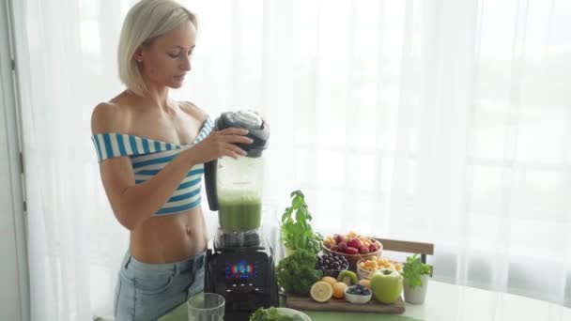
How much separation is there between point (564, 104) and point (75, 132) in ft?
7.60

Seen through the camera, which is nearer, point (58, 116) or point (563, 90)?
point (563, 90)

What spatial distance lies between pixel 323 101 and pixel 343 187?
40 cm

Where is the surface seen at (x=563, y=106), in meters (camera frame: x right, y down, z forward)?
(1.08, -0.21, 2.02)

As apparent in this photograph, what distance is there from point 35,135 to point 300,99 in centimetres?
148

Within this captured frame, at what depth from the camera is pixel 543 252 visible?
2.14 m

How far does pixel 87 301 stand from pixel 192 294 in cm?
167

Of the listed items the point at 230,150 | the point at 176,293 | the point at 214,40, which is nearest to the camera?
the point at 230,150

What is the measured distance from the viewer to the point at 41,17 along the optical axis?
2.66 metres

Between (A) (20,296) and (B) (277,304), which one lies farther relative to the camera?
(A) (20,296)

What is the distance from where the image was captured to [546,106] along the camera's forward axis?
6.66 ft

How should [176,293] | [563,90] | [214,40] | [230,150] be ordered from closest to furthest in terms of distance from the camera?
1. [230,150]
2. [176,293]
3. [563,90]
4. [214,40]

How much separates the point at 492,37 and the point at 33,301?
2687 mm

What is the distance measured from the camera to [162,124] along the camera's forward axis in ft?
4.85

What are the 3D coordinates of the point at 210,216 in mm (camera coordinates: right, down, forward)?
(-378, 283, 2635)

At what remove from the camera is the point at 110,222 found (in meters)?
2.79

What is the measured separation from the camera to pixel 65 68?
2689mm

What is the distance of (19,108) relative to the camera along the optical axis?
273 centimetres

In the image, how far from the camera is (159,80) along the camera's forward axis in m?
1.46

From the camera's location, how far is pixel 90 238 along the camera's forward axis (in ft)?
9.43

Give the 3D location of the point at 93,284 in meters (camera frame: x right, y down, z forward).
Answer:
(-1.09, 0.70, 2.95)

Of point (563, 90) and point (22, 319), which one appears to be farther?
point (22, 319)

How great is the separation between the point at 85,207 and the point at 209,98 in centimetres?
95
